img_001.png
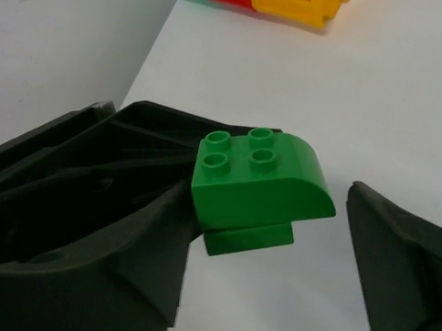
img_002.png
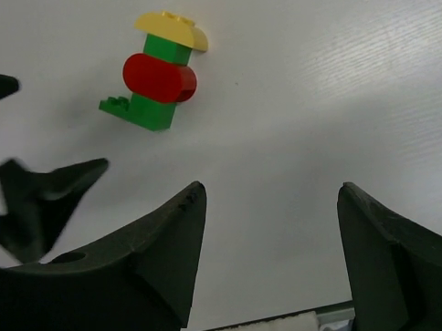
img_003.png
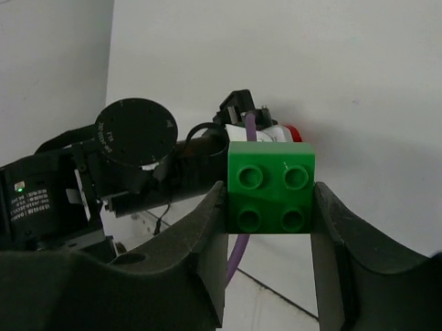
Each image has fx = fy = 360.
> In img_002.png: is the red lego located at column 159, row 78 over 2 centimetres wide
Yep
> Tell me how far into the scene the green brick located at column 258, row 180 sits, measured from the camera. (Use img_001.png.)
11.9 centimetres
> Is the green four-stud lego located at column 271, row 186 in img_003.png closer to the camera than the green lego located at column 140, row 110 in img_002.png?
Yep
